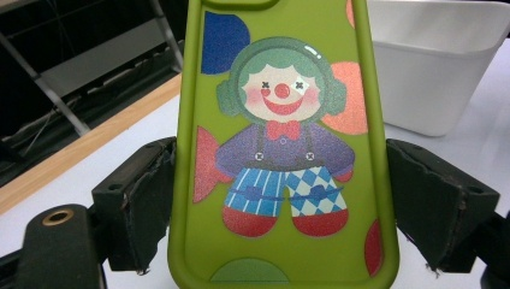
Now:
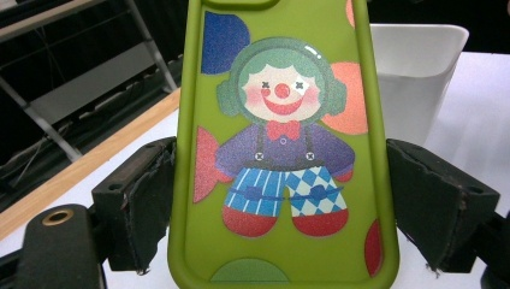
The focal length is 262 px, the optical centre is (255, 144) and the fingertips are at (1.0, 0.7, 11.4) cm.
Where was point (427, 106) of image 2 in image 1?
[468, 84]
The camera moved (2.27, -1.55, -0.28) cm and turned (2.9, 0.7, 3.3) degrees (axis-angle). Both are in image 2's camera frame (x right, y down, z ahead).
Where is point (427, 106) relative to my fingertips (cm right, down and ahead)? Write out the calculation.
Match in image 1: (468, 84)
Lens distortion: small
With the camera's turn undone = (468, 84) rotated by (-2.9, -0.7, -3.3) degrees = (457, 87)
Disparity in x = 457 − 427 = 30 px
Pixels from centre = 457 − 255 = 202 px
Depth = (focal length × move right − pixels from centre × move ahead) ÷ disparity = (262 × 2.27 − 202 × (-0.28)) ÷ 30 = (594.74 − (-56.56)) ÷ 30 = 651.3 ÷ 30 = 21.7 cm
Right of the camera ≈ 14.4 cm
Down from the camera ≈ -3.2 cm
Offset = (right, down, depth) − fingertips = (14.4, -3.2, 21.7) − (1.0, 0.7, 11.4) = (13.4, -3.9, 10.3) cm
Would the fingertips close on that exact spot? no
